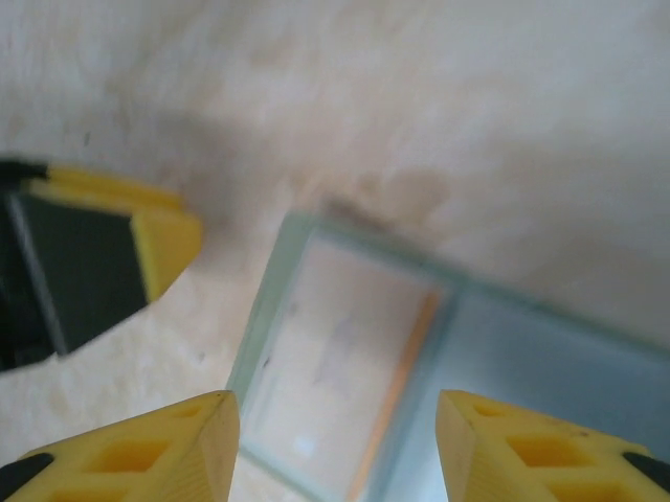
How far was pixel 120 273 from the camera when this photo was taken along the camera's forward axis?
0.15m

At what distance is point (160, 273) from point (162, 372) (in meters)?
0.09

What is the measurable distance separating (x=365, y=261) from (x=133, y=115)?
194mm

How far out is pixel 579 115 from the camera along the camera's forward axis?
0.14 meters

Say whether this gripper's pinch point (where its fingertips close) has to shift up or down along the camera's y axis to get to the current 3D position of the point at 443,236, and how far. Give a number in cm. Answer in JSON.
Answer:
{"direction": "up", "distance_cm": 4.3}

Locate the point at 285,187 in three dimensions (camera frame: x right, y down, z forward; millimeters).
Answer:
(-24, -33, 200)

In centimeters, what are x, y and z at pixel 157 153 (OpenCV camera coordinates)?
(-10.8, -6.2, 24.9)

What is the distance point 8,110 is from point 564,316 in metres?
0.44

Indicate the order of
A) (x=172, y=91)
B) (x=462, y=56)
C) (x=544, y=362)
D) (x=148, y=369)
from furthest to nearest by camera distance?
(x=172, y=91), (x=148, y=369), (x=462, y=56), (x=544, y=362)

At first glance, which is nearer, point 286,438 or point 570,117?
point 570,117

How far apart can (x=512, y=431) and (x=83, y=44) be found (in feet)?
1.23

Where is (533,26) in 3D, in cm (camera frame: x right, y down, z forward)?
(7.5, -8.7, 15.4)

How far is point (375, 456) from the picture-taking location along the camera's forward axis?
0.531 ft

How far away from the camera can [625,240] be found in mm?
132

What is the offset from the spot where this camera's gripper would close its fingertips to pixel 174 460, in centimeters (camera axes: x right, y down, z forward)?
(-2.5, -0.4, -3.1)

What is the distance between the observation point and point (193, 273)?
222mm

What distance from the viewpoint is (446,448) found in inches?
3.43

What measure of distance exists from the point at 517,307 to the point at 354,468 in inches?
3.56

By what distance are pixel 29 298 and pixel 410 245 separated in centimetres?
14.1

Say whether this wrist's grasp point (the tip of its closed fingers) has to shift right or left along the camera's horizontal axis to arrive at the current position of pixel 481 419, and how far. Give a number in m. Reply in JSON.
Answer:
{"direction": "right", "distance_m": 0.026}

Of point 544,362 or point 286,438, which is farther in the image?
point 286,438

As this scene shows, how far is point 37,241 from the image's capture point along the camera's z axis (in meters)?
0.13

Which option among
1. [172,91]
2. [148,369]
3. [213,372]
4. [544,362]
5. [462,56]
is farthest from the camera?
[172,91]

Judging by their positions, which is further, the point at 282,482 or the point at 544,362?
the point at 282,482

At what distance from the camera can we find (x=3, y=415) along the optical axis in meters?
0.29

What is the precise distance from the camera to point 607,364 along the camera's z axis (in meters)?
0.13

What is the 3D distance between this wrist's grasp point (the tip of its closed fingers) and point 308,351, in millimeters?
90
